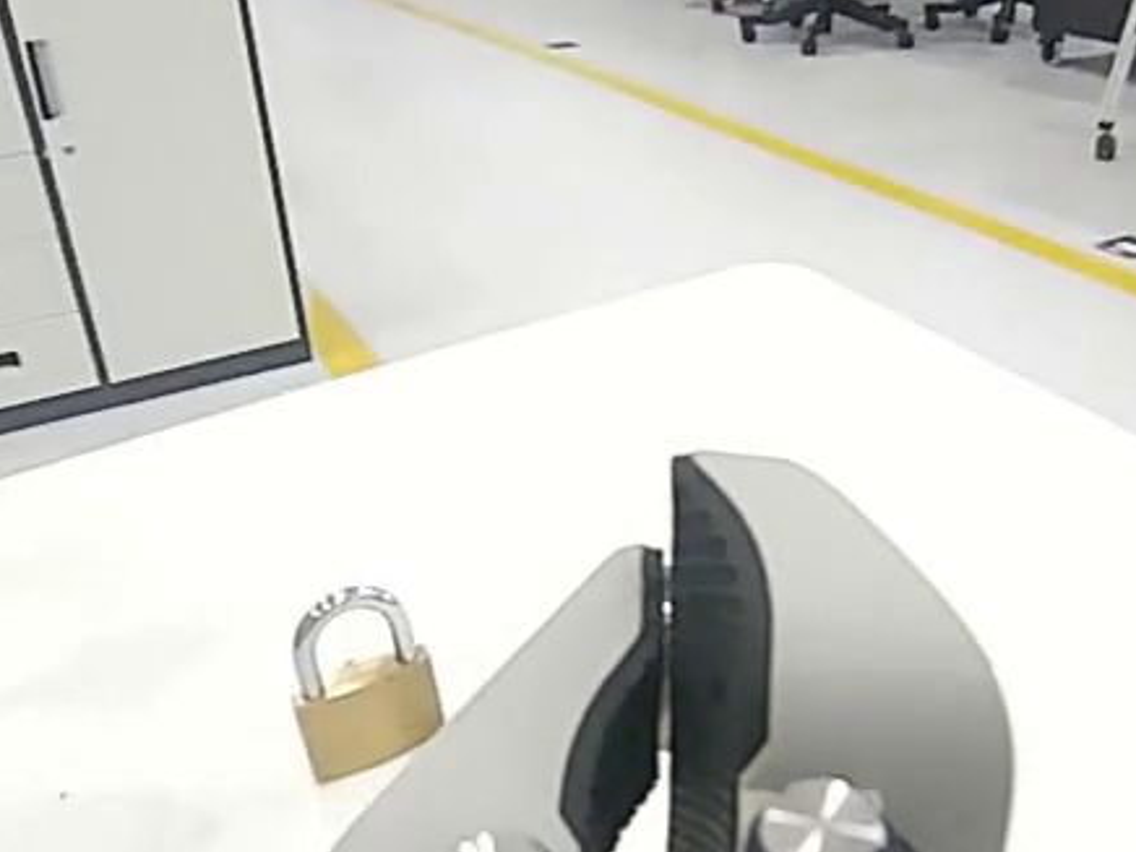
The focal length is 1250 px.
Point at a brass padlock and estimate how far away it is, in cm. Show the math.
Location: (355, 712)
Endpoints: (295, 701), (425, 654)
Span in pixels = √((425 - 295)² + (701 - 654)²) = 138 px
Real span ≈ 4.3 cm
Depth = focal length · real span / span in pixels = 1250 · 4.3 / 138 = 38.9 cm
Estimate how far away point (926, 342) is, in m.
0.611
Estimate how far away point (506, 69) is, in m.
4.364
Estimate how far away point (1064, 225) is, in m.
2.821
